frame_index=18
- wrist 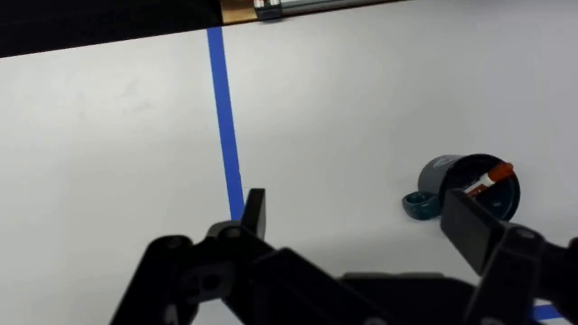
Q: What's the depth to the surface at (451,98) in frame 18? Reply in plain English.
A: It's about 502 millimetres away.
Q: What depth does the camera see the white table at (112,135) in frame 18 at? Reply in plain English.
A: Somewhere near 523 millimetres.
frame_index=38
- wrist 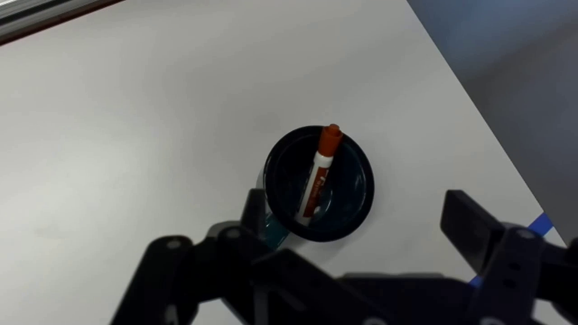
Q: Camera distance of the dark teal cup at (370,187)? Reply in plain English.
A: I'd say 311 millimetres.
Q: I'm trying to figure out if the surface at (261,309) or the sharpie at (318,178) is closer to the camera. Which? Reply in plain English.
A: The surface at (261,309), it seems.
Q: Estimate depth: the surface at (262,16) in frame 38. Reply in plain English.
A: Around 412 millimetres.
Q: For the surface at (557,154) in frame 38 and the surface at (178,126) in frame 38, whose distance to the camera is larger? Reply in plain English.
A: The surface at (557,154) in frame 38 is deeper.
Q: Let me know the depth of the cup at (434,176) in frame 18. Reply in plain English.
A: Close to 460 millimetres.
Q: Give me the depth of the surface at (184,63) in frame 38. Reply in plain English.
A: Depth: 378 millimetres.
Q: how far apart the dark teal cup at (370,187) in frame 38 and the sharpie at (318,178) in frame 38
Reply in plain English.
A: Around 49 millimetres, point to point.
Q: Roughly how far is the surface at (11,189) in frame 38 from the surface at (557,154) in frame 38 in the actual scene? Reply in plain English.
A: Close to 1272 millimetres.
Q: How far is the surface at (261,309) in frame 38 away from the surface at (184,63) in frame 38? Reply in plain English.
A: About 340 millimetres, straight-line.
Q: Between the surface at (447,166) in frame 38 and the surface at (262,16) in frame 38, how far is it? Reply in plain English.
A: 305 millimetres or so.
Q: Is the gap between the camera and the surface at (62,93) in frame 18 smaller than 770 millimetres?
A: Yes
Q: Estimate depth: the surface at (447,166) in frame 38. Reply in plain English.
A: It's about 433 millimetres away.
